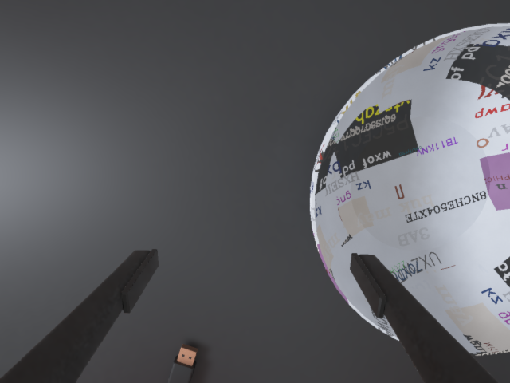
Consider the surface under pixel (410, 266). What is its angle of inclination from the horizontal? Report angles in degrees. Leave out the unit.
38
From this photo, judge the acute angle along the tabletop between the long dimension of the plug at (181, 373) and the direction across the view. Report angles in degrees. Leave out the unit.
72
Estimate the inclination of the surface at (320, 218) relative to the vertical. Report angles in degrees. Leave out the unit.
27
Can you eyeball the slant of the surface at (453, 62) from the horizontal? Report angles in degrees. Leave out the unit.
65
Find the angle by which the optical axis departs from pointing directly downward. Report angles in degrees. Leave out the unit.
10
